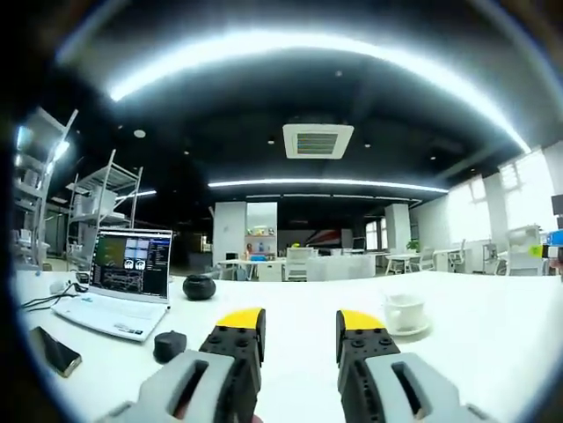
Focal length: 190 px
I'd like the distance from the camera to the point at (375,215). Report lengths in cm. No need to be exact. Approximately 575 cm.
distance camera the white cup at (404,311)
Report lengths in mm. 297 mm from the camera.
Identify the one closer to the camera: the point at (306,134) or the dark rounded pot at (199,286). The nearer one is the dark rounded pot at (199,286).
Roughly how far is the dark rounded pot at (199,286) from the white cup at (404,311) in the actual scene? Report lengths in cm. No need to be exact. The distance is about 65 cm.
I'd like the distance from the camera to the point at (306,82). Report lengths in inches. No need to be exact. It's about 62 in away.
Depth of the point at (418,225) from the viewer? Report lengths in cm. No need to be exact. Roughly 572 cm.
